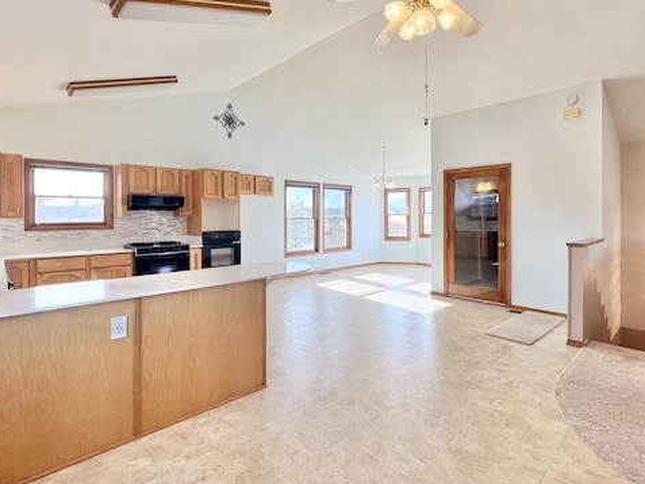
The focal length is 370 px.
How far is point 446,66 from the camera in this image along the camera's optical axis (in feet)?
14.7

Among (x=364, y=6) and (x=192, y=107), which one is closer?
(x=364, y=6)

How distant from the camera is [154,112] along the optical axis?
18.7 ft

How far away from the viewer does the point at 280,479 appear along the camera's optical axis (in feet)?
6.40

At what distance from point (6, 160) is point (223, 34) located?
11.1 ft

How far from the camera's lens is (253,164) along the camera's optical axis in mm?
7071

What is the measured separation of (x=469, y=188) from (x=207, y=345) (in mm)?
4498

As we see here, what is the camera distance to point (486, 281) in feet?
18.0

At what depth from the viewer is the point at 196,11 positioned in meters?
2.12

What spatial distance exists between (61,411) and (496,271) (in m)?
5.13

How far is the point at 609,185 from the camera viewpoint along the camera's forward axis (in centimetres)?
466

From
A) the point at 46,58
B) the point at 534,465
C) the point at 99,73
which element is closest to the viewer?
the point at 534,465

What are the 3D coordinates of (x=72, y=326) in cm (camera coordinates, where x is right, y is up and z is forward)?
(-134, -44, 203)

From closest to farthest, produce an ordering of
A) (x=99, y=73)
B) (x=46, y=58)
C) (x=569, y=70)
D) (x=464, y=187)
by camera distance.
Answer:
(x=46, y=58), (x=99, y=73), (x=569, y=70), (x=464, y=187)

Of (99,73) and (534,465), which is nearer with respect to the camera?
(534,465)

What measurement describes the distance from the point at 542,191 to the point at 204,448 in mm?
4714

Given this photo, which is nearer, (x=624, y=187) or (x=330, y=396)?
(x=330, y=396)

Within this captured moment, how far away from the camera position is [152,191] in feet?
18.4

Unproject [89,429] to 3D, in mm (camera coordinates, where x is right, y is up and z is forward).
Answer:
(-1281, -1023, 2128)

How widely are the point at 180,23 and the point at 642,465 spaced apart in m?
3.79

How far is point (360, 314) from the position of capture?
4970 millimetres

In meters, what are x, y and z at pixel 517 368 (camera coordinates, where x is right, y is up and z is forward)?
(1.70, -1.09, 3.27)

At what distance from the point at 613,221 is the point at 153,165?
678 centimetres
